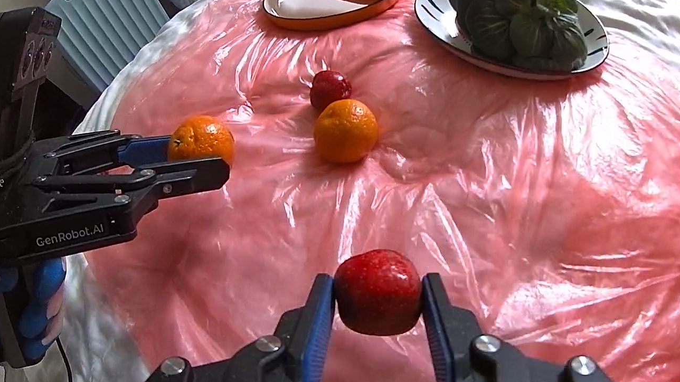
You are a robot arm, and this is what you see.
Let me know the depth of the red fruit near x=376, y=286. I need it in m. Use a full sentence.
The red fruit near x=376, y=286 lies at roughly 0.108 m from the camera.

Out of the pink plastic sheet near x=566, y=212 and the orange near x=347, y=131, which is closer in? Use a full sentence.
From the camera's viewpoint, the closer of the pink plastic sheet and the orange near x=347, y=131 is the pink plastic sheet.

Measure the width of the orange near x=347, y=131 from the image. I need it in m. Tell me briefly.
Width-wise, the orange near x=347, y=131 comes in at 0.044 m.

how wide the red fruit near x=376, y=286 is? I need it in m. Tell me briefly.
Width-wise, the red fruit near x=376, y=286 comes in at 0.031 m.

